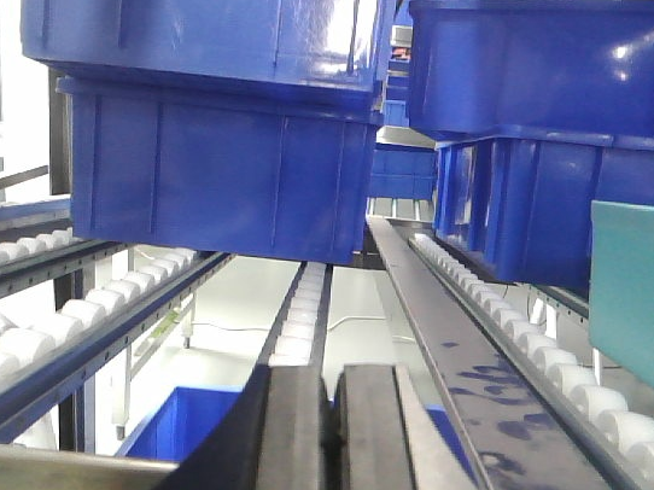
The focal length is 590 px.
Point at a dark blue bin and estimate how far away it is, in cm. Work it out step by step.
Position in the image: (196, 169)
Edge pixels: (73, 156), (366, 188)
Apparent size = sqrt((366 - 73)**2 + (188 - 156)**2) = 295 px
Real size ~ 31.7 cm
Distance = focal length * real size / apparent size = 590 * 31.7 / 295 = 63.4 cm
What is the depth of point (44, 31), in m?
0.554
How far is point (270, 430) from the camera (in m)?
0.087
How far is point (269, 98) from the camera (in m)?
0.595
